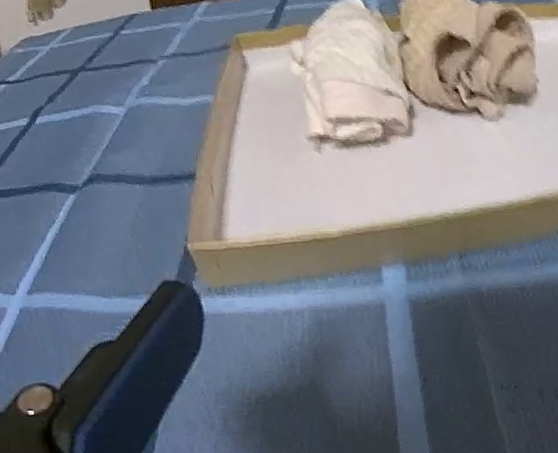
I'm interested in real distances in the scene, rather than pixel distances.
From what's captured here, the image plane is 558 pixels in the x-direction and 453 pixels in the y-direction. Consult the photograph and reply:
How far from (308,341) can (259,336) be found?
0.023m

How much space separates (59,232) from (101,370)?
0.266 meters

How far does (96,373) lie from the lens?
9.0cm

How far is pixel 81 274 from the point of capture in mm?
297

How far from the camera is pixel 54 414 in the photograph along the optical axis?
80 millimetres

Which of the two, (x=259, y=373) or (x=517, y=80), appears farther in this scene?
(x=517, y=80)

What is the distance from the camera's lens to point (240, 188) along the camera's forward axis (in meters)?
0.328

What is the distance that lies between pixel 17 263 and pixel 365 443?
24.2cm

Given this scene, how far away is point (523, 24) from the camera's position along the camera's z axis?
0.297 metres

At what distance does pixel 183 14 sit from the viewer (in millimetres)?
626

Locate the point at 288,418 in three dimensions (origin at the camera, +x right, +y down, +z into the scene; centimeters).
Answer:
(0.0, 7.8, 20.7)

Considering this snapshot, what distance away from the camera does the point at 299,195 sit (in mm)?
312

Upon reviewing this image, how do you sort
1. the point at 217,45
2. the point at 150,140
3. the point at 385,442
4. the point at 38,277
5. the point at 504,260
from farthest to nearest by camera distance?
the point at 217,45, the point at 150,140, the point at 38,277, the point at 504,260, the point at 385,442

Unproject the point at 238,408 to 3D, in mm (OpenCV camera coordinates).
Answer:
(-20, 77, 215)

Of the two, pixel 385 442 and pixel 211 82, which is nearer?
pixel 385 442

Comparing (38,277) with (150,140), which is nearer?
(38,277)

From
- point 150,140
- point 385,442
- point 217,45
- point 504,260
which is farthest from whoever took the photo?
point 217,45

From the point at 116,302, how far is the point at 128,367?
195 millimetres

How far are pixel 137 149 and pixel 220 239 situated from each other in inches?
5.24

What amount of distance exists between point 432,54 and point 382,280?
16.7 cm

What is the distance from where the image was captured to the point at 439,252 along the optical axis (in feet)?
0.830

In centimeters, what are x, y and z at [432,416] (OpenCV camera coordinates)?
(5.6, 7.6, 19.3)

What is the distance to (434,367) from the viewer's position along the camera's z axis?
210 mm
